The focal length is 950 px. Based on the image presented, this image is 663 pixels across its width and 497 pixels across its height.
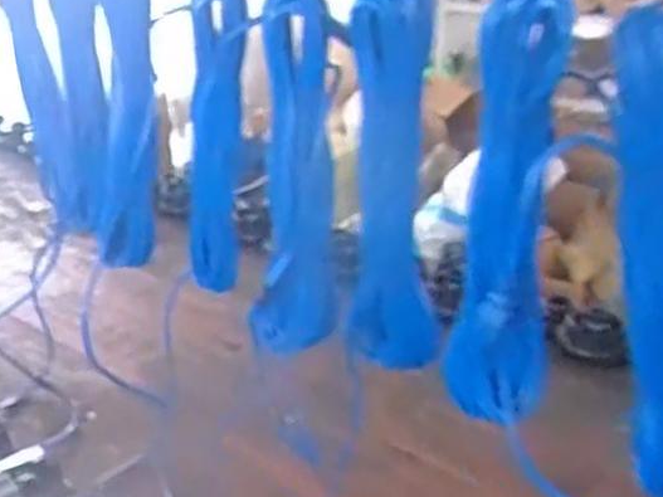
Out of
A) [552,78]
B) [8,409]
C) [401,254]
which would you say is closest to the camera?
[552,78]

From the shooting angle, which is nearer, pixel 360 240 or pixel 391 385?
pixel 360 240

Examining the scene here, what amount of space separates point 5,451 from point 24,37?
0.510 metres

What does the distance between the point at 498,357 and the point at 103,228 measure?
0.509 m

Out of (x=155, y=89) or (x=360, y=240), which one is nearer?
(x=360, y=240)

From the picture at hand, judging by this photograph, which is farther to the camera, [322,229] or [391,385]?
[391,385]

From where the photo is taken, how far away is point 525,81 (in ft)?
2.180

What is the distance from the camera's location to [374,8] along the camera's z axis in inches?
28.27

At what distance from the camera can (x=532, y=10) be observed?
25.48 inches

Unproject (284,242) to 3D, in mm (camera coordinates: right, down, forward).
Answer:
(-44, -6, 891)

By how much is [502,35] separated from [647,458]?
0.330 meters

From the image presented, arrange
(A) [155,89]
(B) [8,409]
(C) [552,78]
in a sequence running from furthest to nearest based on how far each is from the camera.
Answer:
(B) [8,409], (A) [155,89], (C) [552,78]

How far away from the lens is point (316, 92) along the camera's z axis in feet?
2.728

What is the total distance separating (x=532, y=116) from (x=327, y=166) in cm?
23.5

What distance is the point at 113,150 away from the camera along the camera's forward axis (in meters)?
1.027

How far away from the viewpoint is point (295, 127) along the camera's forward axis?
844 mm

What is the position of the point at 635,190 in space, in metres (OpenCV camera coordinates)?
(0.204, -0.039, 0.660)

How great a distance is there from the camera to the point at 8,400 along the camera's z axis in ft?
4.454

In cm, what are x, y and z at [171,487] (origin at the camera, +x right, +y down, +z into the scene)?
(-19.9, 29.8, 116.8)

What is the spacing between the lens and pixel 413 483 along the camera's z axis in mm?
1164

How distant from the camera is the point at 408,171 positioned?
30.81 inches

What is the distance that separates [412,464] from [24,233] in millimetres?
1115

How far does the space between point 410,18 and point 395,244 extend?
0.199 metres
